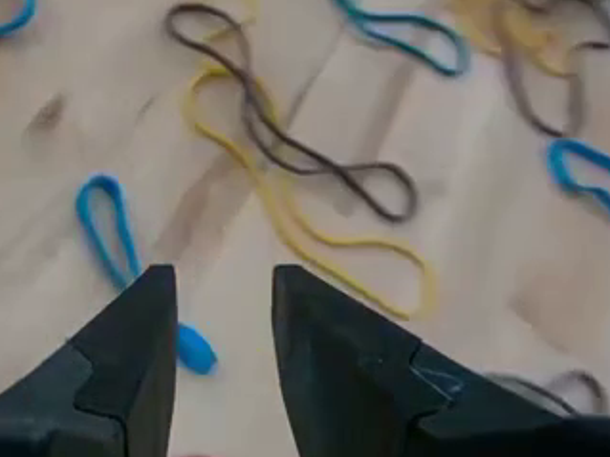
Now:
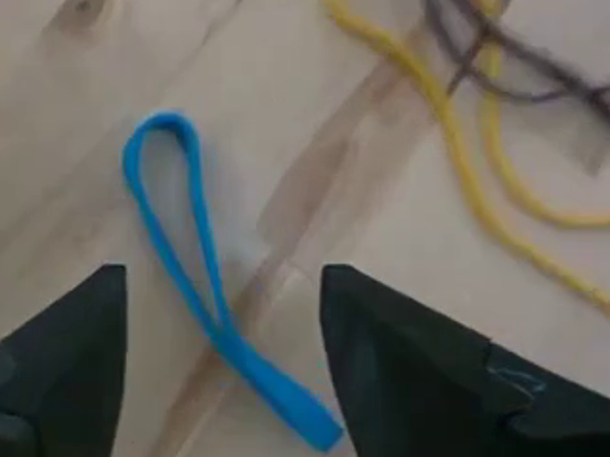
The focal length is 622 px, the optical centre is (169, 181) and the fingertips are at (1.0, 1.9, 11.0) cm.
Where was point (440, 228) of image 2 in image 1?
[263, 246]
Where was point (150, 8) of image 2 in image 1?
[88, 119]
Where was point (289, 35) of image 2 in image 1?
[170, 136]
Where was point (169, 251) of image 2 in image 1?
[106, 259]
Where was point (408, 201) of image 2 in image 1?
[243, 231]
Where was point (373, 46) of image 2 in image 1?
[218, 144]
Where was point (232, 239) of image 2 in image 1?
[144, 252]
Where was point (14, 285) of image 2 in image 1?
[8, 282]
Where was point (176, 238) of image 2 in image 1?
[110, 252]
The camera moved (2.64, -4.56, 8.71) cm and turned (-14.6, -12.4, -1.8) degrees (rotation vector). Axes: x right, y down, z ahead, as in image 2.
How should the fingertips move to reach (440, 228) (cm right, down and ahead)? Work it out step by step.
In image 1: (263, 246)
Lens distortion: small
Without the rotation = (263, 246) rotated by (14.6, 12.4, 1.8) degrees = (410, 90)
Shift in y = 90 - 228 = -138 px
Pixels from centre = 90 - 181 = -91 px
Depth = (focal length × move down - pixels from centre × move ahead) / shift = (622 × (-4.56) - (-91) × 8.71) / (-138) = (-2836.32 - (-792.61)) / (-138) = -2043.71 / (-138) = 14.8 cm
Right of the camera = (x - centre x) × depth / focal length = (440 - 169) × 14.8 / 622 = 6.4 cm
Down from the camera = (y - centre y) × depth / focal length = (228 - 181) × 14.8 / 622 = 1.1 cm
Offset = (right, down, depth) - fingertips = (6.4, 1.1, 14.8) - (1.0, 1.9, 11.0) = (5.4, -0.8, 3.8) cm
Would closing now pinch that exact spot? no
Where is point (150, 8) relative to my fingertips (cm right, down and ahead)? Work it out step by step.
In image 1: (88, 119)
Lens distortion: small
Without the rotation = (88, 119) rotated by (14.6, 12.4, 1.8) degrees = (228, -49)
Shift in x = 228 - 150 = 78 px
Pixels from centre = 228 - 169 = 59 px
Depth = (focal length × move right - pixels from centre × move ahead) / shift = (622 × 2.64 - 59 × 8.71) / 78 = (1642.08 - 513.89) / 78 = 1128.19 / 78 = 14.5 cm
Right of the camera = (x - centre x) × depth / focal length = (150 - 169) × 14.5 / 622 = -0.4 cm
Down from the camera = (y - centre y) × depth / focal length = (8 - 181) × 14.5 / 622 = -4.0 cm
Offset = (right, down, depth) - fingertips = (-0.4, -4.0, 14.5) - (1.0, 1.9, 11.0) = (-1.4, -5.9, 3.5) cm
Would closing now pinch that exact spot? no
